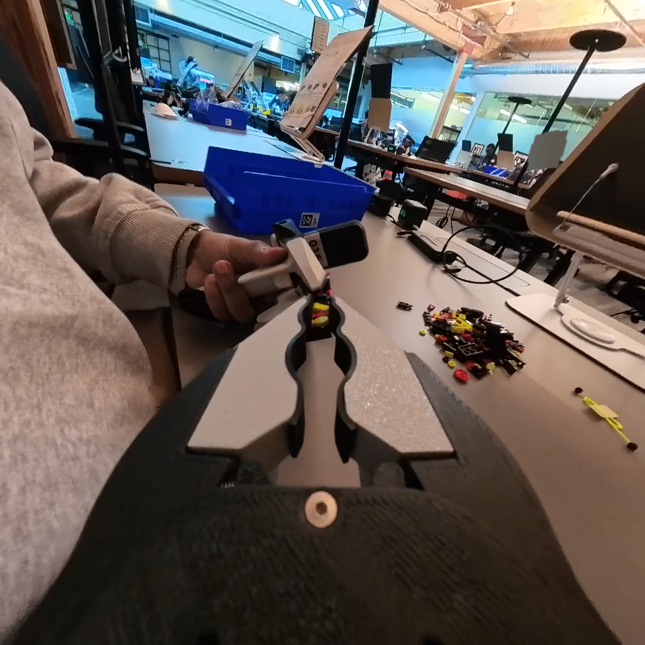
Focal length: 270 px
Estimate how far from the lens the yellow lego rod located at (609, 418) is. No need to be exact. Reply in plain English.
Approximately 29 centimetres.
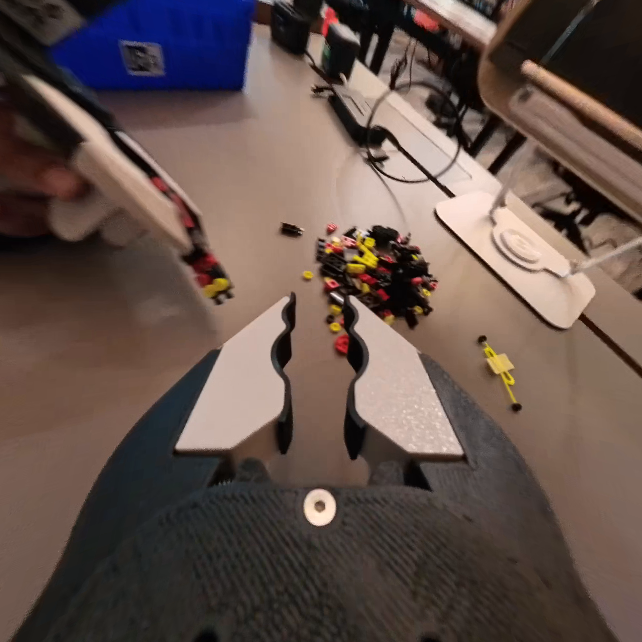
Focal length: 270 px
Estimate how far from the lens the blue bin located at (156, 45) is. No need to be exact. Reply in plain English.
Approximately 30 centimetres.
